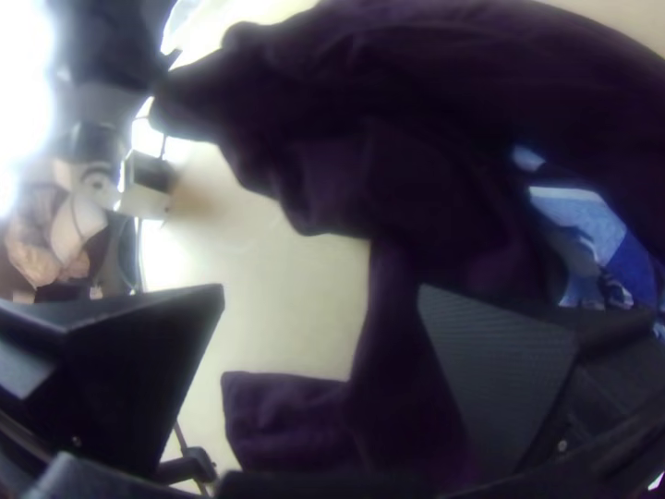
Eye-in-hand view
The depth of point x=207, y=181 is 0.316 m.
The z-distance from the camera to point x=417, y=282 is 0.171 m.
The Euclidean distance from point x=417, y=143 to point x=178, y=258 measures 0.285 m.
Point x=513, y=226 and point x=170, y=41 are 0.635 m apart.
